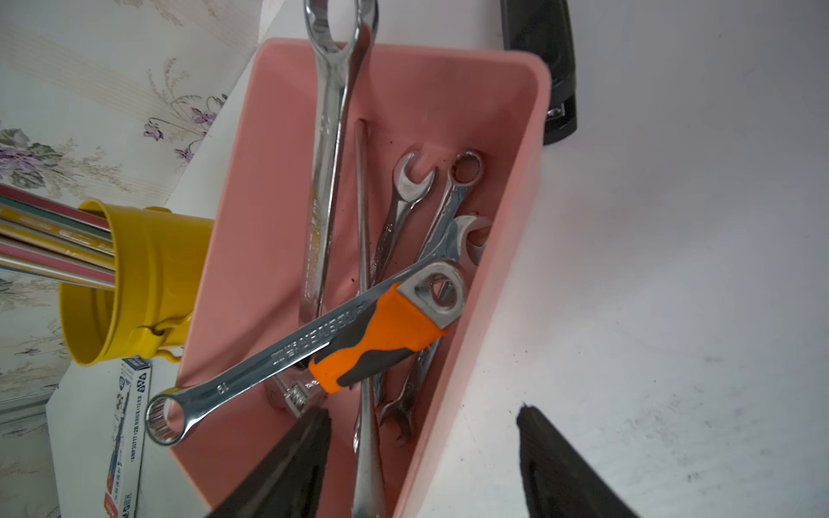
[request] How much left-right adjustment before the fingers are lined up with the orange-handled wrench at (381,332) (inches)?
[reply] Left: 0.6 inches
[request] How much left-right adjustment before the fingers are lined up with the long silver wrench at (330,134)?
1. right: 1.7 inches
2. left: 1.7 inches
[reply] 2
[request] Compute the distance along the gripper's forward axis from the finger tips to the long silver wrench at (330,134).
1. 5.6 inches
2. 8.6 inches
3. 3.6 inches
4. 13.2 inches
[reply] 3
[request] Does the robot need to move its hand up or down, as its camera sees things, to point at the long silver wrench at (330,134)?
1. up
2. down
[reply] 1
